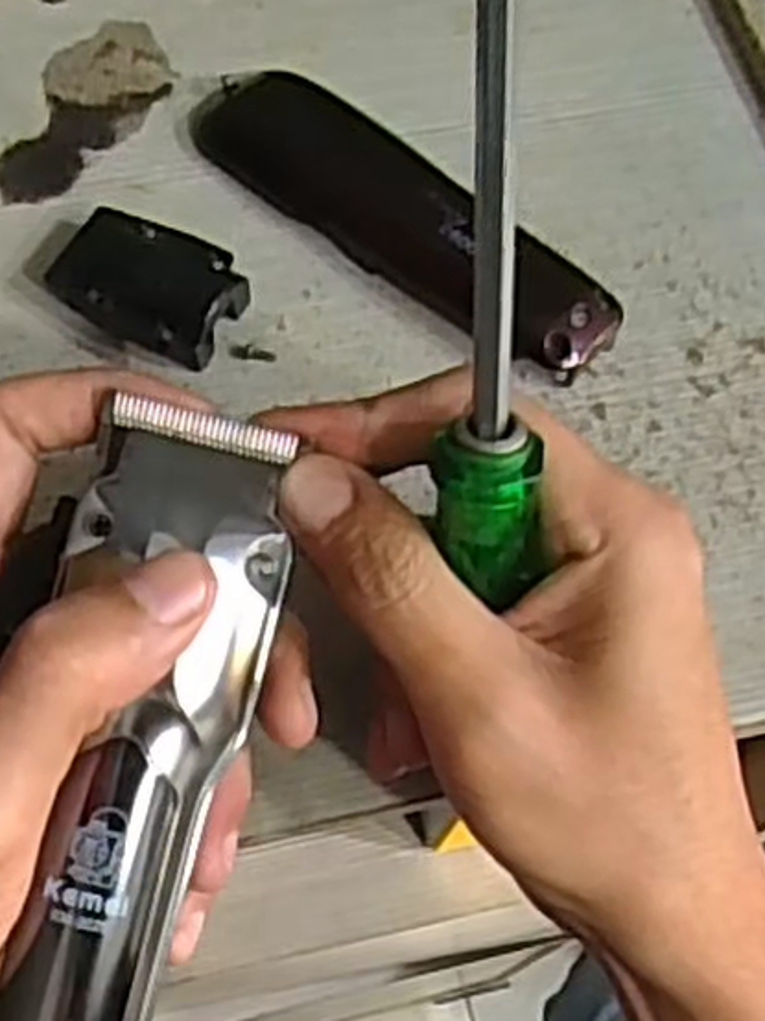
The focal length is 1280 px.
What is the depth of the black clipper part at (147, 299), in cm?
37.2
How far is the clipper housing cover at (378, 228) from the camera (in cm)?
38.6
